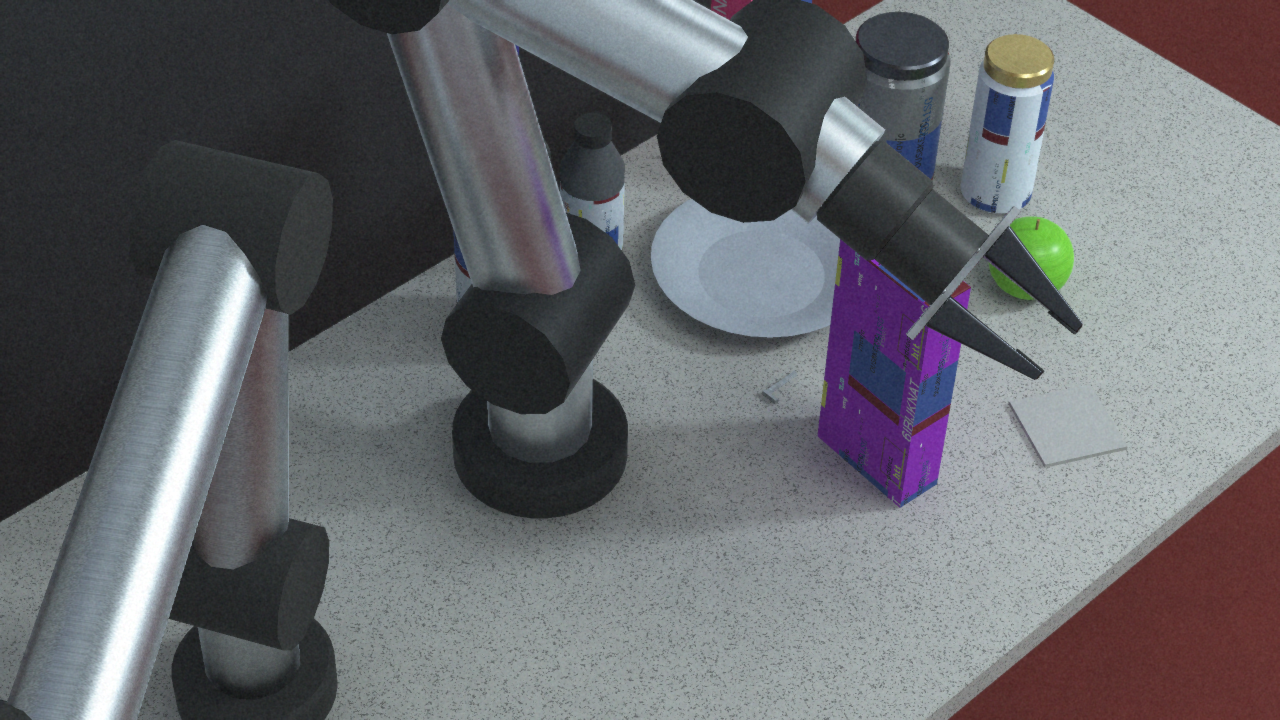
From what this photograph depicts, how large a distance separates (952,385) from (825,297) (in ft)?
0.776

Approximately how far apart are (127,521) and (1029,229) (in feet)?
2.997

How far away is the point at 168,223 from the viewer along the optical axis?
1.376 m

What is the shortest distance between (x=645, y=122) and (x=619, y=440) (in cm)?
92.5

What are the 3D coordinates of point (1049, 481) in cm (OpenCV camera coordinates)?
(31.5, 9.4, 181.8)

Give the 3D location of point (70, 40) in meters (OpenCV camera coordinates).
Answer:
(-0.480, -0.269, 1.986)

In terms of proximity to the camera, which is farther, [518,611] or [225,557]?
[518,611]

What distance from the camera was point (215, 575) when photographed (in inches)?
59.99

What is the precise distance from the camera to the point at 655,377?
188.5 centimetres

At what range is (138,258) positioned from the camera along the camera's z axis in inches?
54.79

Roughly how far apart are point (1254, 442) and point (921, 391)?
318 mm

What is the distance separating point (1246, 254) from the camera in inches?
78.90

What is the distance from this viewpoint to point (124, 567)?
1239 mm

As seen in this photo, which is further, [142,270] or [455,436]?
[455,436]

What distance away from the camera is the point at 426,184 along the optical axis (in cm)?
243.5

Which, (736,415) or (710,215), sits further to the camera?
(710,215)

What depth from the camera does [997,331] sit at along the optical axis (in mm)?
1931
